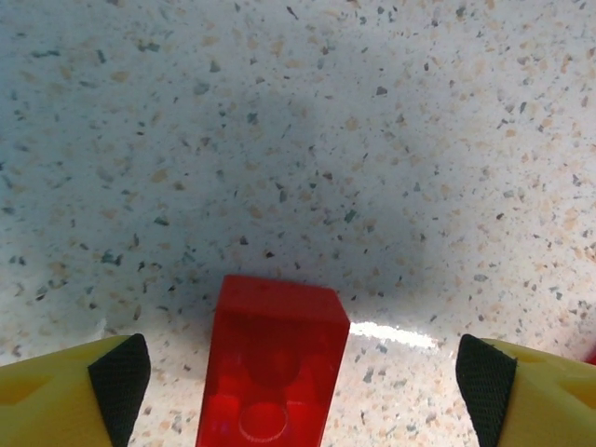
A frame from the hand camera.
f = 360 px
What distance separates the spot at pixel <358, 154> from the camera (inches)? Roughly 4.0 in.
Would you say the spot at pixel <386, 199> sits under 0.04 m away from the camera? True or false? false
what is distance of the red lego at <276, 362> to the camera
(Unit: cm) That's 8.7 cm.
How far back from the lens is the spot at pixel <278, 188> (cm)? Its depth is about 10.0 cm.
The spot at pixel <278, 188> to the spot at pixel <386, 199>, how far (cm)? Roughly 3.1 cm in a straight line.
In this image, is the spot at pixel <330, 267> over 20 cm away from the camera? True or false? false
